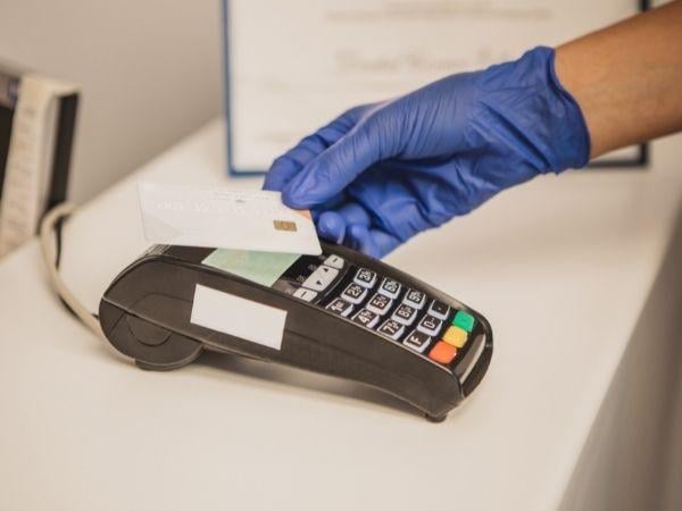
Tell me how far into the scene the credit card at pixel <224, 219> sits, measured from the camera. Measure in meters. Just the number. 0.640
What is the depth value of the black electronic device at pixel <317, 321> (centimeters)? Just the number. 62.8
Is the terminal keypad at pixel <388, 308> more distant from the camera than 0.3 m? Yes.
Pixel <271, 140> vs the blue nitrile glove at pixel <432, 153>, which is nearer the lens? blue nitrile glove at pixel <432, 153>
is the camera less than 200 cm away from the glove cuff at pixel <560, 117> Yes.
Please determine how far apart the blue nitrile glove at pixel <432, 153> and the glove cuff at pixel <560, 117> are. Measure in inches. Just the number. 2.7
